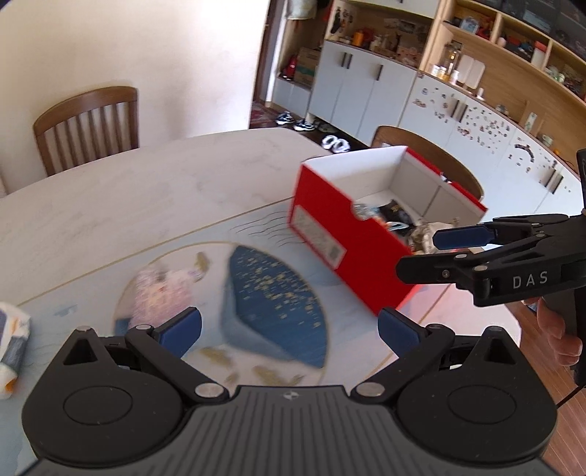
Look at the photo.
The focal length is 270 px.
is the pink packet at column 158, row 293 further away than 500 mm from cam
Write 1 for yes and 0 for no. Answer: 0
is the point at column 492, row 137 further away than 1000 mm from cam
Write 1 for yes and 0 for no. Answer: 1
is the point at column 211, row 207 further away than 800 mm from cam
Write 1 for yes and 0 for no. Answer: 0
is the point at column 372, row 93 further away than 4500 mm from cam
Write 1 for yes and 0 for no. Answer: 0
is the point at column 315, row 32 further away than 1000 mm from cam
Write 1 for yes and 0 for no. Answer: 1
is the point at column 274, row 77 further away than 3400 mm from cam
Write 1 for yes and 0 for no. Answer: 0
